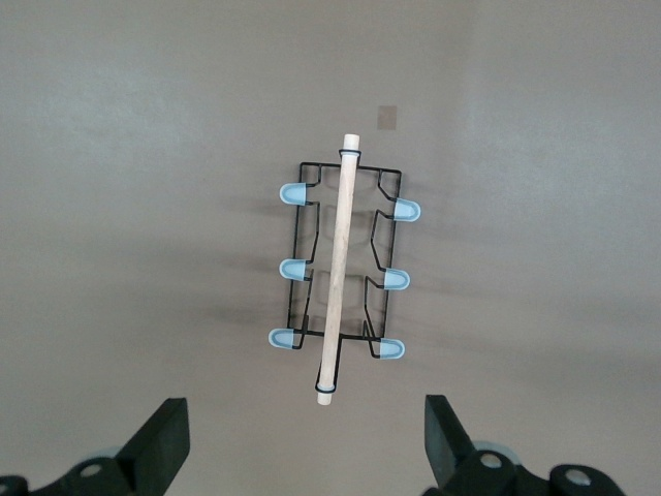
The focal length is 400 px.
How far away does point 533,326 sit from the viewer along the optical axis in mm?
534

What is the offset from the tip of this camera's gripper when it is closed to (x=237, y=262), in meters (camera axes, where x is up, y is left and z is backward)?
(0.048, 0.121, -0.380)

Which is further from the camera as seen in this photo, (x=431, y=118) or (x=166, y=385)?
(x=166, y=385)

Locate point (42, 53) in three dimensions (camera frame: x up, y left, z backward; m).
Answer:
(0.261, 0.382, -0.521)

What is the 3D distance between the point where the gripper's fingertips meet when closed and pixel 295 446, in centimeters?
46.9

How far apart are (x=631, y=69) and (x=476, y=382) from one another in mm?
441

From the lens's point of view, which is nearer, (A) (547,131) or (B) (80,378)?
(A) (547,131)

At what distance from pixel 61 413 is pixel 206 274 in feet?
1.029

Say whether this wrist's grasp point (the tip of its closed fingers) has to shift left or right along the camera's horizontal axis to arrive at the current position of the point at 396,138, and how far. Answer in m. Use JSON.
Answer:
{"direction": "right", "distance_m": 0.090}

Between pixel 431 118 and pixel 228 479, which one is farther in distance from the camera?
pixel 228 479

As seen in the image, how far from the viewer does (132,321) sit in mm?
564

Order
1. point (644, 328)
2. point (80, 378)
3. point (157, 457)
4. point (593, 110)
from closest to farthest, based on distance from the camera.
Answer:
1. point (157, 457)
2. point (593, 110)
3. point (644, 328)
4. point (80, 378)

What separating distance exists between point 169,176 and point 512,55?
46.5 cm

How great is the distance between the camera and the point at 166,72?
51.6 cm

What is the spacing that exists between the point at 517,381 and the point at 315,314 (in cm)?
29.3

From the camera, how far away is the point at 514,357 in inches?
21.31

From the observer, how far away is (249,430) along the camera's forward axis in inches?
22.71

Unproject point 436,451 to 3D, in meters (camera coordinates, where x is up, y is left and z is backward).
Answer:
(-0.067, -0.035, -0.135)

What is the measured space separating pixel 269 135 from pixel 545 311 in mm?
433

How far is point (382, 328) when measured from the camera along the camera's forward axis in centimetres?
54.5

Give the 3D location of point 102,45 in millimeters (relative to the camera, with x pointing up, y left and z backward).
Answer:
(269, 300, -516)

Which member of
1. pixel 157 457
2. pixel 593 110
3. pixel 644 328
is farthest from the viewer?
pixel 644 328

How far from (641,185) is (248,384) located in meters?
0.584

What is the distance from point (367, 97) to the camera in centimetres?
50.7

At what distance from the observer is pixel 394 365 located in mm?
552

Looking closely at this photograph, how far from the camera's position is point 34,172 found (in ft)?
1.781

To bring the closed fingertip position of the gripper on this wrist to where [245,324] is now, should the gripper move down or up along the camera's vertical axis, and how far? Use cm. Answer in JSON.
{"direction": "down", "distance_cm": 3.8}
